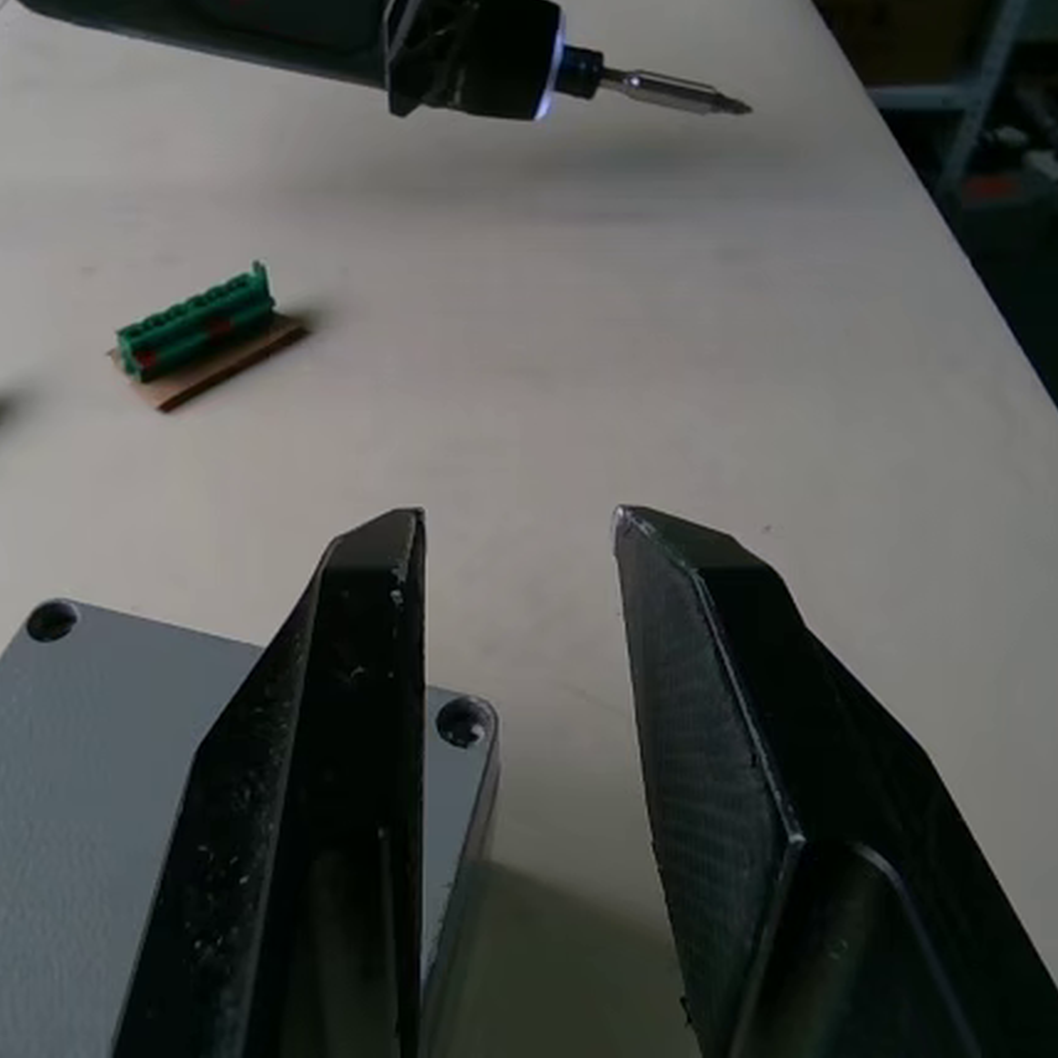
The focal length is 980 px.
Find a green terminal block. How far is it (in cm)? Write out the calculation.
Pixel: (233, 310)
Edge pixels: (122, 362), (269, 290)
Apparent size = √((269 − 122)² + (362 − 290)²) = 164 px
Actual size ≈ 4.6 cm
Distance = focal length × actual size / apparent size = 980 × 4.6 / 164 = 27.5 cm
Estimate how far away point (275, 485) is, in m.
0.251
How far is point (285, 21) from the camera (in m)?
0.286
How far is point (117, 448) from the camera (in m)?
0.261
